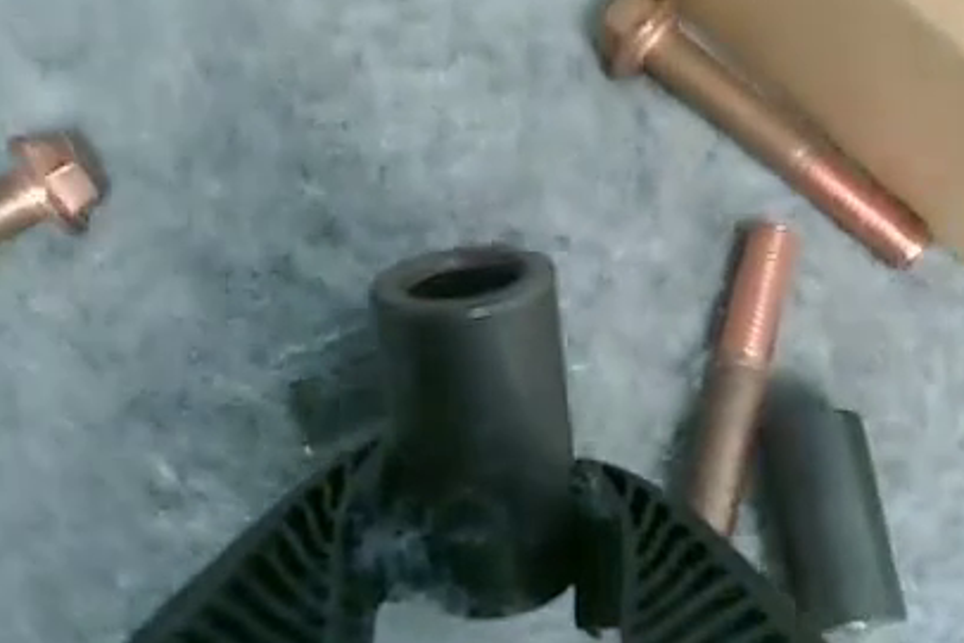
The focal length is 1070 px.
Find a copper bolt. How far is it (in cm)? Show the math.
Pixel: (642, 39)
Opposite edges: (605, 13), (927, 233)
Apparent size = sqrt((927 - 605)**2 + (233 - 13)**2) = 390 px
True size ~ 7.3 cm
Distance from the camera = focal length * true size / apparent size = 1070 * 7.3 / 390 = 20.0 cm
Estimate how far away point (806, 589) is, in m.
0.17
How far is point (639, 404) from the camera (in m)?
0.19
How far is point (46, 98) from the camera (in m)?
0.21
